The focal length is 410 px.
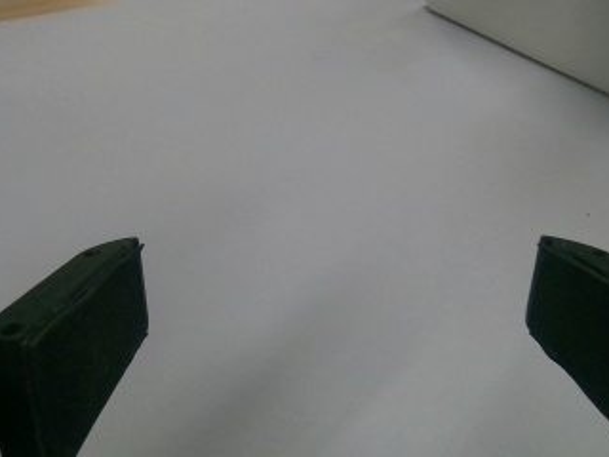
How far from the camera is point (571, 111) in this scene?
317 mm

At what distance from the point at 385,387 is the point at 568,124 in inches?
10.12

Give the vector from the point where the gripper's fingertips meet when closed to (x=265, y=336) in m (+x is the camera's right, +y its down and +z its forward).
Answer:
(-0.022, 0.035, 0.051)

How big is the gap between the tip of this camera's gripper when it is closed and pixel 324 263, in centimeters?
7.9

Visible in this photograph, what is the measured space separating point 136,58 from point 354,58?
0.17m

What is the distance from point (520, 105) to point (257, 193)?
22.3 centimetres

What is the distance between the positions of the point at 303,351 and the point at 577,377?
99 millimetres

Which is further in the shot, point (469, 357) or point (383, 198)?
point (383, 198)

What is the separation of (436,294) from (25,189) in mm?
202

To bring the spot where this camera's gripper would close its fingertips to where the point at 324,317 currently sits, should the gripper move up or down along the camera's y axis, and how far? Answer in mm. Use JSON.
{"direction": "down", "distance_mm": 30}

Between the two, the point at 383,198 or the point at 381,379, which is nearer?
the point at 381,379

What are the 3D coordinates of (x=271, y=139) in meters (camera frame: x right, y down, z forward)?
(-0.020, -0.053, 0.247)

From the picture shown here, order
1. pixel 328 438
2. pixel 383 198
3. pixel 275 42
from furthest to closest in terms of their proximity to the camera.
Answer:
pixel 275 42
pixel 383 198
pixel 328 438

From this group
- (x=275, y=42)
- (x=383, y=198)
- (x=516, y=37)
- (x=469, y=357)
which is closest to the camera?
(x=469, y=357)

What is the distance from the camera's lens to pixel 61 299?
6.4 centimetres

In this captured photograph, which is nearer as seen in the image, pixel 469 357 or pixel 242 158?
pixel 469 357

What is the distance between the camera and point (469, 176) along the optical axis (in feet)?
0.82

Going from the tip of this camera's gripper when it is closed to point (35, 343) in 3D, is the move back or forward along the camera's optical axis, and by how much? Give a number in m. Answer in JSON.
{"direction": "back", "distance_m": 0.057}

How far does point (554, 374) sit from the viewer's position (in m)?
0.17

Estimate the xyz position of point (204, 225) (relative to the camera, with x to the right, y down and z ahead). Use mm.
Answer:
(-48, -1, 197)

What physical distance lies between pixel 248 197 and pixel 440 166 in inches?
4.72

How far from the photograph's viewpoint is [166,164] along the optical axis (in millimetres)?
221

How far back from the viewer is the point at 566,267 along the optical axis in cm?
8.2

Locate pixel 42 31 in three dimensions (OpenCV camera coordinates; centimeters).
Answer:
(-19.2, -14.5, 29.6)

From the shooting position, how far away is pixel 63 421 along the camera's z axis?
6.3 centimetres

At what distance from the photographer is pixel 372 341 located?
0.555ft

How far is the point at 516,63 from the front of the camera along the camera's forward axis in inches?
14.15
